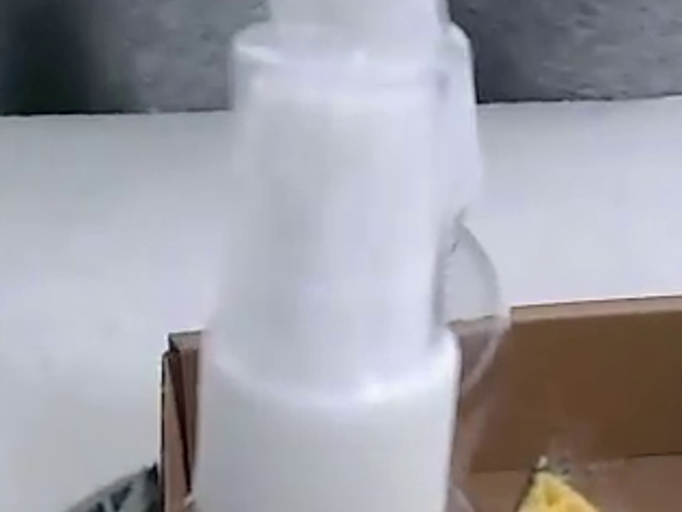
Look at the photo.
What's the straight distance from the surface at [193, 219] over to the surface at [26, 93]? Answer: 2.9 in.
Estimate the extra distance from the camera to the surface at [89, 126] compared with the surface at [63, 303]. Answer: 1.9 in.
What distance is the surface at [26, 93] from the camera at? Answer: 11.7 in.
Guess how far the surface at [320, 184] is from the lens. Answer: 3.5 in.
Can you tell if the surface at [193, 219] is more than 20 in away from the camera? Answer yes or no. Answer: No.
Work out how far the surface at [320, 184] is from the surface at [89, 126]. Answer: 8.7 in.
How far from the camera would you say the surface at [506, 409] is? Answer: 7.9 in.
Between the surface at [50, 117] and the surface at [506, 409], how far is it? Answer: 6.7 in.
